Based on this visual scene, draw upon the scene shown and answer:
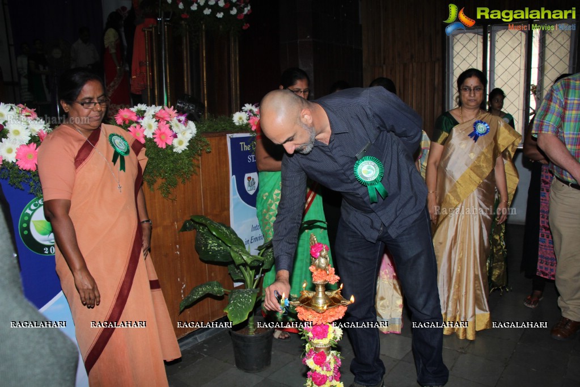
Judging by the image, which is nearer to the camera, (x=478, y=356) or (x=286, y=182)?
(x=286, y=182)

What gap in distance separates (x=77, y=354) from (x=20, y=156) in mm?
1734

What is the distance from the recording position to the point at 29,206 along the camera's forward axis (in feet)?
7.57

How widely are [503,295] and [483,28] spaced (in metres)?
3.74

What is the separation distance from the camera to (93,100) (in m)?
2.20

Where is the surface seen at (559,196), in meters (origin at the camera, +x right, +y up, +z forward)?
(1.89, -0.02, 3.12)

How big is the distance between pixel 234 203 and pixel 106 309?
58.3 inches

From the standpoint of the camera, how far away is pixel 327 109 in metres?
2.08

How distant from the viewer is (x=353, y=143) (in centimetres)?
207

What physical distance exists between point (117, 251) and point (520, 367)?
254 centimetres

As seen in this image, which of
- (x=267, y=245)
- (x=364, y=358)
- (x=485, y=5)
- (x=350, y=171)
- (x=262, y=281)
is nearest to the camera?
(x=350, y=171)

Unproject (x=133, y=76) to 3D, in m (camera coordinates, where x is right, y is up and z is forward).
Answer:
(-1.95, 1.46, 5.53)

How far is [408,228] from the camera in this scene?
2246mm

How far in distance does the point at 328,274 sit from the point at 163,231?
1.61 metres

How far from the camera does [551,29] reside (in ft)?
18.6

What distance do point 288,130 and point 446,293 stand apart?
2.14m

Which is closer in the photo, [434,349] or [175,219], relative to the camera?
[434,349]

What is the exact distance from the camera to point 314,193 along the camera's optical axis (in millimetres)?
3266

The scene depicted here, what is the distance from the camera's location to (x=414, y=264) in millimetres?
2301

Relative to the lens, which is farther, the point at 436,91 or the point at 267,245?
the point at 436,91

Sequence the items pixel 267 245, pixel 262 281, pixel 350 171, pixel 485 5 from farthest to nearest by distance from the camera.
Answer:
pixel 485 5 → pixel 262 281 → pixel 267 245 → pixel 350 171

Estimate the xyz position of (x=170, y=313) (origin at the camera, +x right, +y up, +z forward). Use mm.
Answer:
(-827, -829, 3070)

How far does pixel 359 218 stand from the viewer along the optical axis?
2320 millimetres
